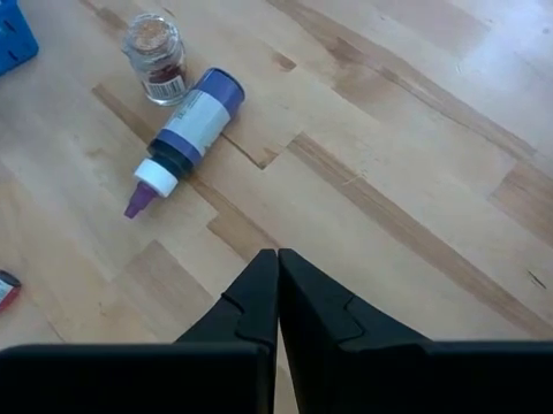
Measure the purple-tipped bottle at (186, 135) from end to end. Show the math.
True size: about 12.0 cm
Edges: (126, 216), (231, 77)
Apparent size = sqrt((231 - 126)^2 + (216 - 77)^2) = 174 px
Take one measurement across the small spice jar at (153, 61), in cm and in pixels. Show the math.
True size: about 3.7 cm
Edges: (135, 71), (182, 46)
Apparent size = sqrt((182 - 135)^2 + (71 - 46)^2) = 53 px
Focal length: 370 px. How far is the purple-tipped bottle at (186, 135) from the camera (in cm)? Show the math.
Depth = focal length * true size / apparent size = 370 * 12.0 / 174 = 25.5 cm
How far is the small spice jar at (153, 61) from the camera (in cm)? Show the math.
Depth = focal length * true size / apparent size = 370 * 3.7 / 53 = 25.8 cm
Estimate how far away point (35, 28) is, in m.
0.336
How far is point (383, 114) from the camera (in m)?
0.281
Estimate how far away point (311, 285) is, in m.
0.079
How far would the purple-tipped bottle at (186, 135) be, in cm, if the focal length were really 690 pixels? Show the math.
Depth = focal length * true size / apparent size = 690 * 12.0 / 174 = 47.6 cm
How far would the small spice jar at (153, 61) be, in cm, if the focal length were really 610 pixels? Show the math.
Depth = focal length * true size / apparent size = 610 * 3.7 / 53 = 42.6 cm
